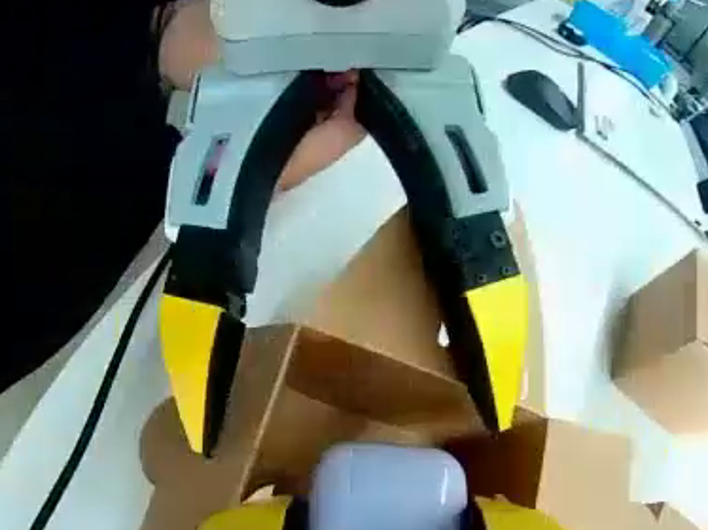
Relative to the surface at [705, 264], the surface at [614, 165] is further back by 188 mm.
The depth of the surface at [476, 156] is 126 mm.
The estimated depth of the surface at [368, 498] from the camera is 92 mm.
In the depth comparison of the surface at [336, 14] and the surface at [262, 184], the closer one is the surface at [336, 14].
